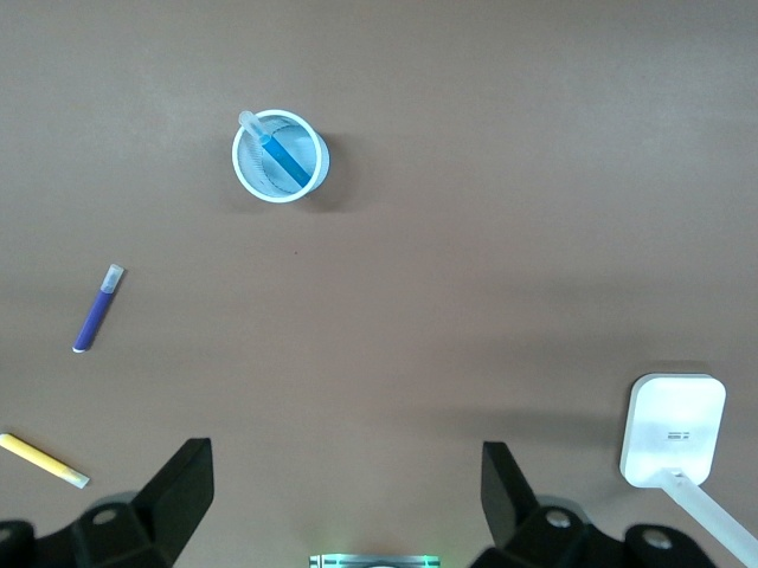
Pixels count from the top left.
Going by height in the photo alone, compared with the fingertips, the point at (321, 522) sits lower.
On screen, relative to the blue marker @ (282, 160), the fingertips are lower.
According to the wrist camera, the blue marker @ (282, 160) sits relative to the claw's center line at 15.5 cm up.
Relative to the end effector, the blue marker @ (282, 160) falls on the left.
